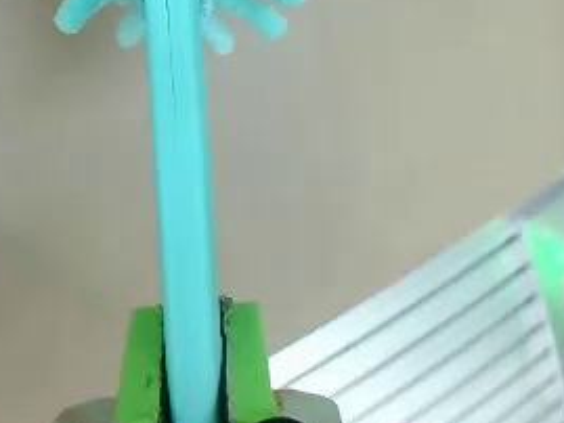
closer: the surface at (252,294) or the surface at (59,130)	the surface at (59,130)
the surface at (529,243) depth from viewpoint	62 cm
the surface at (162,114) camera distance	13 cm
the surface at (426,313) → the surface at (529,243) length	11 cm
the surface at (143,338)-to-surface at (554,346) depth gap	52 cm
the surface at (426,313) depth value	59 cm
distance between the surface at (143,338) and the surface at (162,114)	4 cm
